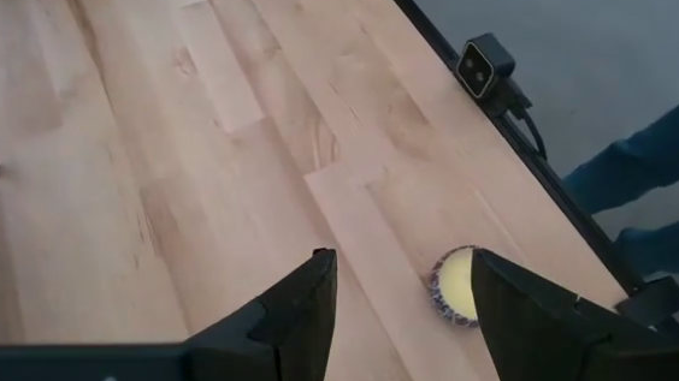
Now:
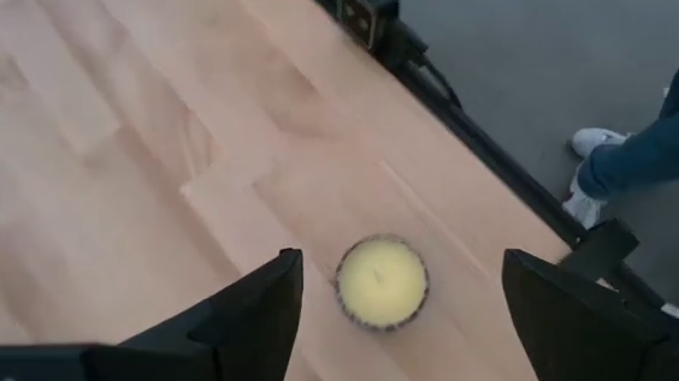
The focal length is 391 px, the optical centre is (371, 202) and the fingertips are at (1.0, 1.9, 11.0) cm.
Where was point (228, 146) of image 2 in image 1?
[348, 150]
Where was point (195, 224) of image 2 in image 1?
[313, 207]
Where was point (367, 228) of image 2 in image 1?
[459, 241]
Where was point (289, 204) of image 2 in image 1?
[394, 208]
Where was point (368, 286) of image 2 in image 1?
[460, 285]
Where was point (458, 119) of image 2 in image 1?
[542, 168]
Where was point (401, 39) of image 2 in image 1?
[508, 94]
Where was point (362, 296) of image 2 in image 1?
[454, 292]
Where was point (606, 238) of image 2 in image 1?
[661, 293]
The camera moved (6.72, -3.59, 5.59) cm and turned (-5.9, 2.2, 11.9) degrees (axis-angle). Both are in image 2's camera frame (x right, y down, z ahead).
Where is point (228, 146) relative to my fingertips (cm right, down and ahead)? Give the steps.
Same point in image 1: (348, 150)
Lens distortion: small
Without the rotation = (348, 150) rotated by (5.9, -2.2, -11.9) degrees = (318, 116)
Disparity in x = 318 - 228 = 90 px
Pixels from centre = 318 - 371 = -53 px
Depth = (focal length * move right - pixels from centre * move ahead) / disparity = (391 * 6.72 - (-53) * 5.59) / 90 = (2627.52 - (-296.27)) / 90 = 2923.79 / 90 = 32.5 cm
Right of the camera = (x - centre x) * depth / focal length = (228 - 371) * 32.5 / 391 = -11.9 cm
Down from the camera = (y - centre y) * depth / focal length = (146 - 202) * 32.5 / 391 = -4.7 cm
From the fingertips = (right, down, depth) - fingertips = (-11.9, -4.7, 32.5) - (1.0, 1.9, 11.0) = (-12.9, -6.6, 21.5) cm
If I closed now, would that point be between the fingertips? no
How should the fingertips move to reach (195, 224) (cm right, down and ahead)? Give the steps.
Same point in image 1: (313, 207)
Lens distortion: small
Without the rotation = (313, 207) rotated by (5.9, -2.2, -11.9) degrees = (296, 180)
Disparity in x = 296 - 195 = 101 px
Pixels from centre = 296 - 371 = -75 px
Depth = (focal length * move right - pixels from centre * move ahead) / disparity = (391 * 6.72 - (-75) * 5.59) / 101 = (2627.52 - (-419.25)) / 101 = 3046.77 / 101 = 30.2 cm
Right of the camera = (x - centre x) * depth / focal length = (195 - 371) * 30.2 / 391 = -13.6 cm
Down from the camera = (y - centre y) * depth / focal length = (224 - 202) * 30.2 / 391 = 1.7 cm
From the fingertips = (right, down, depth) - fingertips = (-13.6, 1.7, 30.2) - (1.0, 1.9, 11.0) = (-14.6, -0.2, 19.2) cm
If I closed now, would that point be between the fingertips? no
